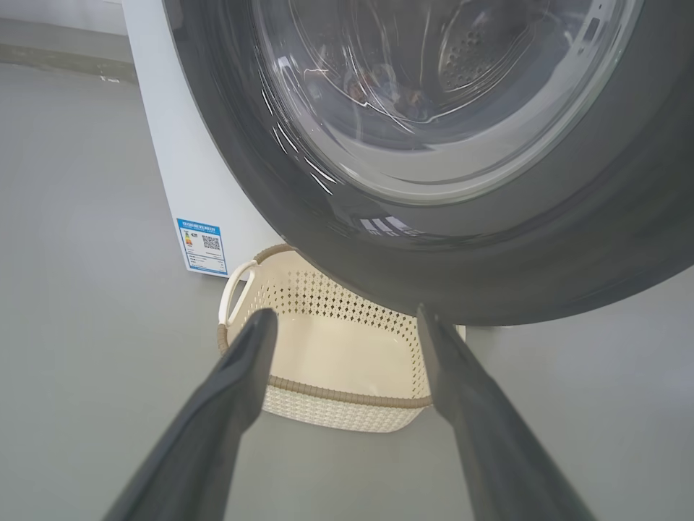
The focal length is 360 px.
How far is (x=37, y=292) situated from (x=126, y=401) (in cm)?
25.7

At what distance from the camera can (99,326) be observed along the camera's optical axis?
520mm

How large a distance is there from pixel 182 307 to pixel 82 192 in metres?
0.389

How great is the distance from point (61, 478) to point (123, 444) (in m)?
0.064

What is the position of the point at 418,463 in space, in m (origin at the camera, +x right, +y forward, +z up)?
(0.090, 0.440, -0.253)

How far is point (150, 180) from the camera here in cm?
77.4

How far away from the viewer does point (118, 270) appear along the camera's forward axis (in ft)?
1.962

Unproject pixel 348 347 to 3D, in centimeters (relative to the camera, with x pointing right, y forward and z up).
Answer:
(0.3, 55.4, -13.7)

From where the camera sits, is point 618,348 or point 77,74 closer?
point 618,348

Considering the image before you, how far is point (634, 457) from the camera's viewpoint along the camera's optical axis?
18.62 inches

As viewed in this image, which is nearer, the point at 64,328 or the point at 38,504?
the point at 38,504

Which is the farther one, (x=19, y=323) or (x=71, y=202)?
(x=71, y=202)

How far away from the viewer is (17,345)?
48.2 cm

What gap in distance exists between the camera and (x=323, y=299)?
1.840ft

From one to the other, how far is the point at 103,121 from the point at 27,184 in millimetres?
296

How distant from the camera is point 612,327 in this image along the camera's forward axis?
2.150 feet

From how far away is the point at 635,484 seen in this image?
44.6 cm

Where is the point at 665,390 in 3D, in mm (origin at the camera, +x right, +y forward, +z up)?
(534, 564, -218)

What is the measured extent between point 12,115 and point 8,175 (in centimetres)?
29.0

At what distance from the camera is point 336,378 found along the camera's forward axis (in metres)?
0.512

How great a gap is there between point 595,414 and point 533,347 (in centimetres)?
12.6

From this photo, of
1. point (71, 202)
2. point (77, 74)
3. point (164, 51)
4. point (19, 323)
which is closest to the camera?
point (164, 51)

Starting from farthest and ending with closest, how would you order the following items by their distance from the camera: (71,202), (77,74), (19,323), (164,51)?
(77,74) > (71,202) > (19,323) > (164,51)
